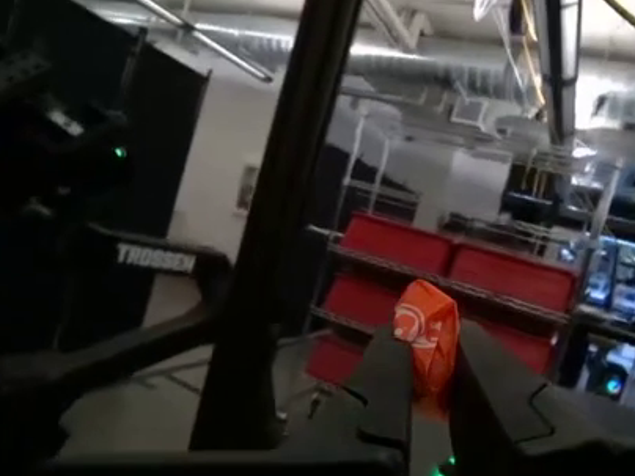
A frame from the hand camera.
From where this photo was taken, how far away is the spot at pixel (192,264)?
61.1 centimeters

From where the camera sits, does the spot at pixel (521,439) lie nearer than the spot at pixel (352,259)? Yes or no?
yes

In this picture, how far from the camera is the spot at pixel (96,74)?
223.0 centimeters

